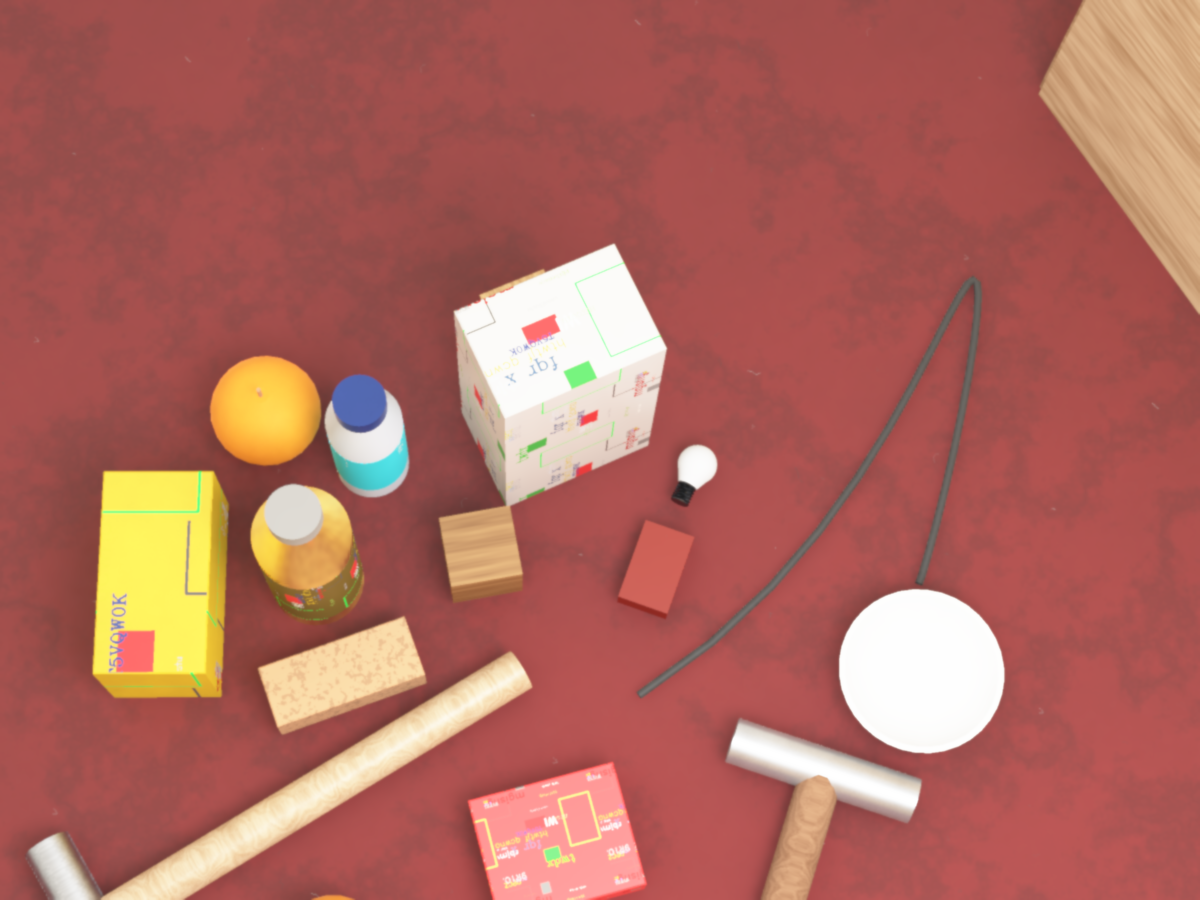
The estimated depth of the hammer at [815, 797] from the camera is 1.29 meters.
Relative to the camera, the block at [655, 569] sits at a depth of 1.33 meters.
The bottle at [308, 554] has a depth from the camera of 1.21 meters.
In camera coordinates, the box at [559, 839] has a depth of 1.27 meters.
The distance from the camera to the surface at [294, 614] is 1.31 meters.
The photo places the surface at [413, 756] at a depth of 1.29 meters.
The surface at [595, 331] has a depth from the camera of 1.20 meters.
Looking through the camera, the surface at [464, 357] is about 1.24 meters away.
